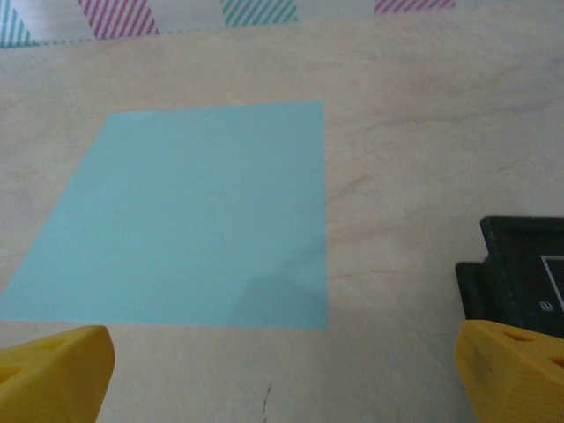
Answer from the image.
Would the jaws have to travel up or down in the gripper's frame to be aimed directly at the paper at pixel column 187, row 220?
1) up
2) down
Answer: 2
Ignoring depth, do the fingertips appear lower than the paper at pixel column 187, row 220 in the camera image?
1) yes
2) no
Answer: 1
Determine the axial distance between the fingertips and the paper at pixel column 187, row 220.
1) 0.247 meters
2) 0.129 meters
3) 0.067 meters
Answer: 2
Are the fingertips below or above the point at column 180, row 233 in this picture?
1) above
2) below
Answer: 2
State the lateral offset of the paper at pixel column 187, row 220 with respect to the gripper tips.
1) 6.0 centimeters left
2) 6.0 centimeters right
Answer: 1
